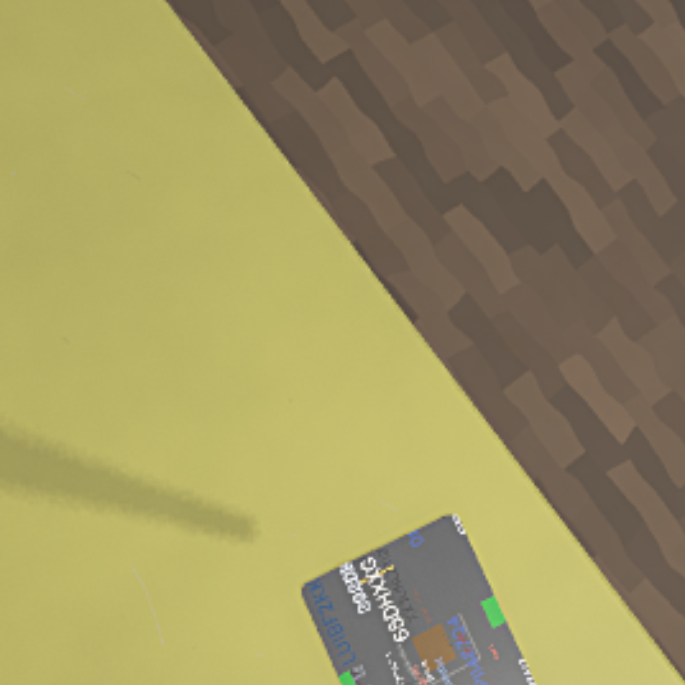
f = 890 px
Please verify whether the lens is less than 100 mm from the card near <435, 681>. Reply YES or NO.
NO

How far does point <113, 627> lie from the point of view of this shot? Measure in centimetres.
25.9 cm

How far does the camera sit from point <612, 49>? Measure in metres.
1.173 m

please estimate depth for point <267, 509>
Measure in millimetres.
272 mm

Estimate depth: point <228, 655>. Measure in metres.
0.260 m

